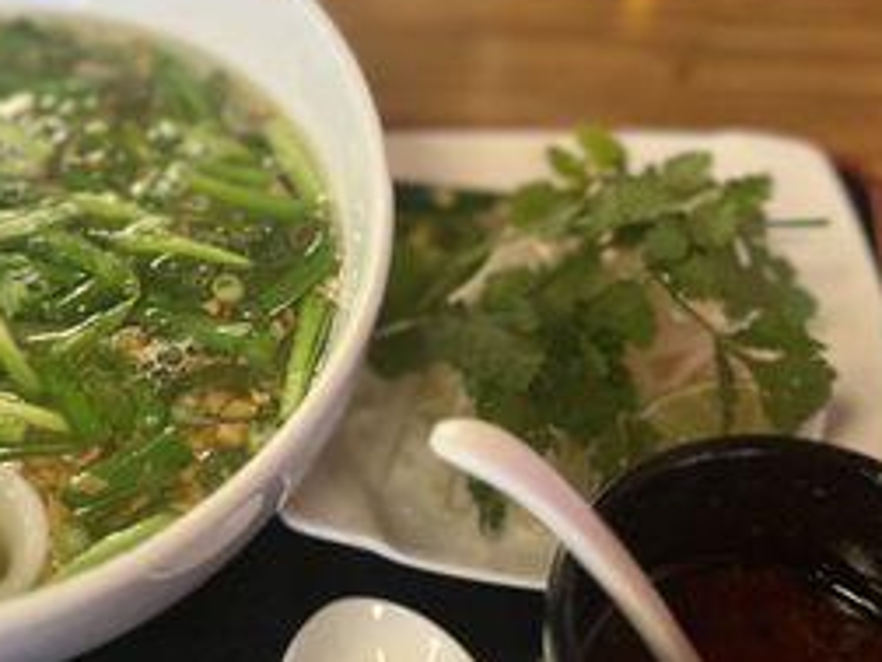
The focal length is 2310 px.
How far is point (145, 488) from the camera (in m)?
0.487
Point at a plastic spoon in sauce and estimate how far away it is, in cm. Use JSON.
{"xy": [628, 597], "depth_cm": 42.0}
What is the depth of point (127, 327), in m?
0.522
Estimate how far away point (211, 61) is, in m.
0.583
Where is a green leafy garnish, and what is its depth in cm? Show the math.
Pixel: (603, 306)
Edges: (390, 285), (810, 327)
Apparent size = √((810 - 390)² + (327 - 285)²) = 422 px
Physical size ≈ 9.3 cm
Depth = focal length × physical size / apparent size = 2310 × 9.3 / 422 = 50.9 cm
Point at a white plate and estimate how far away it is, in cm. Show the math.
Pixel: (810, 250)
Edges: (285, 509), (866, 243)
Apparent size = √((866 - 285)² + (509 - 243)²) = 639 px
Physical size ≈ 14.7 cm
Depth = focal length × physical size / apparent size = 2310 × 14.7 / 639 = 53.1 cm
